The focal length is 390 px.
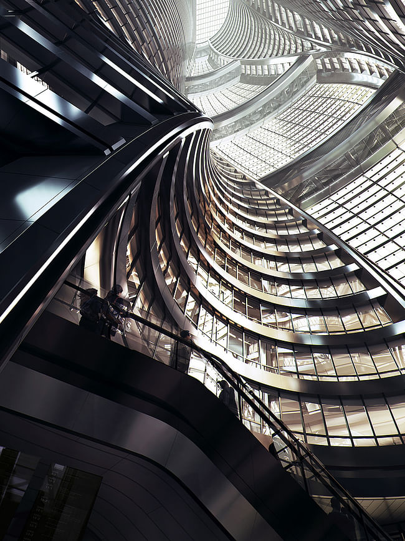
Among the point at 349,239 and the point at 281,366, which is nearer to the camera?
the point at 281,366

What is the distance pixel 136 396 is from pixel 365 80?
6737cm

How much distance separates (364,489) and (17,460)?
15567 millimetres

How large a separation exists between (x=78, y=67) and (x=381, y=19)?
28.8 meters

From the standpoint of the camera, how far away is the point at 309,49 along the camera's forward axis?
71.8m

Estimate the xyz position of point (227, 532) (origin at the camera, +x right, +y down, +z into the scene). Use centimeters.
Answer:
(41, 427, 638)

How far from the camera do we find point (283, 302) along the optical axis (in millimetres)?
26453

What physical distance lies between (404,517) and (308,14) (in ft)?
173

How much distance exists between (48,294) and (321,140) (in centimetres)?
6219

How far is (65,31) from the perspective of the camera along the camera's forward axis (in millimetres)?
11000

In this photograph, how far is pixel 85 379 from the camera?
5.65 metres

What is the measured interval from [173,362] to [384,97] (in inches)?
2203

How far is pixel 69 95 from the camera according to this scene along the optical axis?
395 inches

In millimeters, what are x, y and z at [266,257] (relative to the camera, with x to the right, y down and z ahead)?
(5204, -1066, 31844)

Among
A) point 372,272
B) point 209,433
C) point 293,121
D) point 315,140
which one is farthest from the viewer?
point 293,121

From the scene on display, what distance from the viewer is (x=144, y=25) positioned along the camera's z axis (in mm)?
30359

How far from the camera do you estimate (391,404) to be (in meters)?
20.0

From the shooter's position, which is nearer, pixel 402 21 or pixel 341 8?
pixel 402 21

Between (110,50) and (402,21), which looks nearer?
(110,50)

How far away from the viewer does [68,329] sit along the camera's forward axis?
5.64 m

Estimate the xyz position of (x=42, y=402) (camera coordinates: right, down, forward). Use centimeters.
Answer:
(-217, 179, 530)

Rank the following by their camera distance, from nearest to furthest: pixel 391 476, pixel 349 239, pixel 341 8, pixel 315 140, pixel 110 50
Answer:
pixel 110 50 → pixel 391 476 → pixel 341 8 → pixel 349 239 → pixel 315 140

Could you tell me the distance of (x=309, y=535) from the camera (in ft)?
22.6
